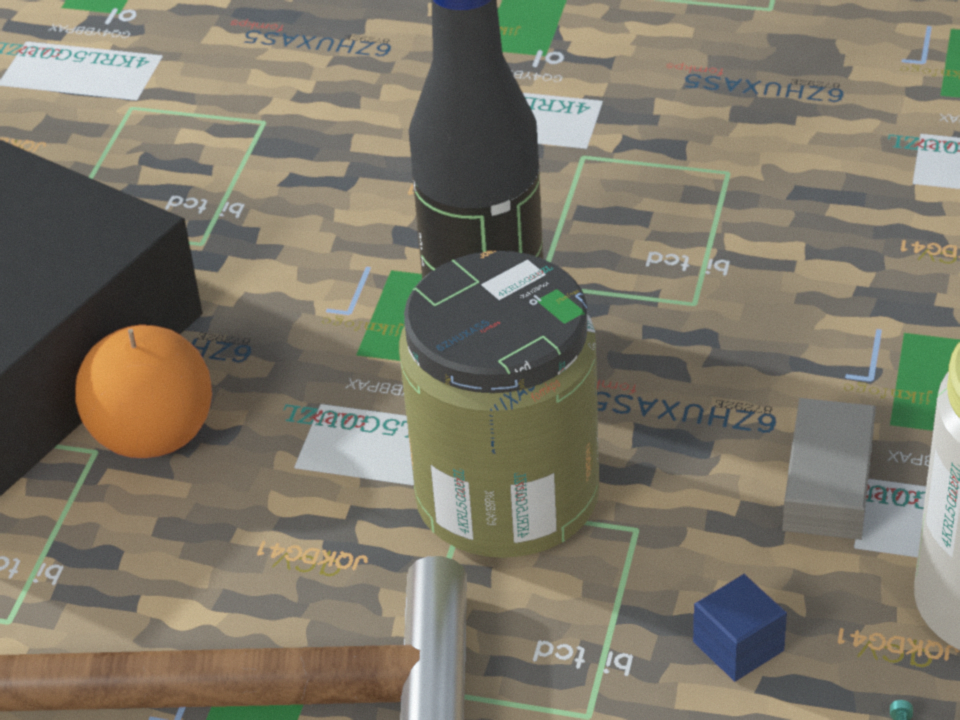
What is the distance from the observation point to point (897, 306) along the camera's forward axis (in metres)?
1.115

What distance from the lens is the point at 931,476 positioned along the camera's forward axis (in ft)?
2.991

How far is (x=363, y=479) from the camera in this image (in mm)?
1046

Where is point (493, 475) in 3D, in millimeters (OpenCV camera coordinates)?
(6, 51, 960)

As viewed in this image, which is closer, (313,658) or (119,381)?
(313,658)

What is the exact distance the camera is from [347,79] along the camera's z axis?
4.208 feet

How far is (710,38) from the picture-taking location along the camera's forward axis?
129.3 cm

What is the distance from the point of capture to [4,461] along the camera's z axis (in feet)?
3.418

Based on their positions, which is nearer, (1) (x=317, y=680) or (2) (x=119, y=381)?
(1) (x=317, y=680)

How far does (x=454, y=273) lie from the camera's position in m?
0.968

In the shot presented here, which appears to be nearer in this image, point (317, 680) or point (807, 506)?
point (317, 680)

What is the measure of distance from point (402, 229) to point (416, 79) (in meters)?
0.136

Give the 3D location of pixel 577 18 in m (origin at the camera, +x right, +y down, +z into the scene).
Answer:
(0.059, -0.205, 1.315)

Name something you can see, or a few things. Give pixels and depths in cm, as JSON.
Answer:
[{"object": "block", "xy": [829, 469], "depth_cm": 100.4}]

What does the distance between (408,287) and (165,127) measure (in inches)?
8.11

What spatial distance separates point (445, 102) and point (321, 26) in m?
0.359

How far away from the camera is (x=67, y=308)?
1.047 m

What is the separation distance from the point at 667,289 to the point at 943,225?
154 mm
